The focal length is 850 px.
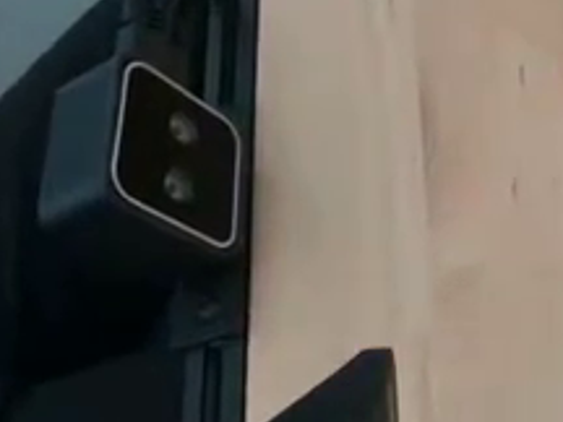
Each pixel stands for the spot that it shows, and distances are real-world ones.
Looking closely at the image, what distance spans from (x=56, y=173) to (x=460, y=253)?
10.1 centimetres

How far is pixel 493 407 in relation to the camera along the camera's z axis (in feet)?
0.609

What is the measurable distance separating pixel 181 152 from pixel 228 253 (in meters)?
0.030

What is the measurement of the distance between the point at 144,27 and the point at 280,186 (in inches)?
2.40

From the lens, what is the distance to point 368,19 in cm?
26.4

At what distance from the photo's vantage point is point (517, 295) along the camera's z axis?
194 mm

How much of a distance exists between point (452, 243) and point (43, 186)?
10.2 cm

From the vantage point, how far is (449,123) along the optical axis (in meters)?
0.228

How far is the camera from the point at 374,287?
0.219m

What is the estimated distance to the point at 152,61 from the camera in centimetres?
25.6

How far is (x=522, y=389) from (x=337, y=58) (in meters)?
0.125

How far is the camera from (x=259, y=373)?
22.9 cm

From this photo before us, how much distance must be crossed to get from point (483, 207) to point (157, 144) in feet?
0.278

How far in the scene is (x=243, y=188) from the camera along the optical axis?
253 millimetres

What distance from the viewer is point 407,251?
0.716 ft

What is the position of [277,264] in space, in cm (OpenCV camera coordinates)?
(0.0, 1.5, 24.2)

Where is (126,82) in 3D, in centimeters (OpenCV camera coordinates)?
(-3.7, -3.2, 22.7)

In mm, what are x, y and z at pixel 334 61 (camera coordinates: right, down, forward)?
(17, -46, 264)
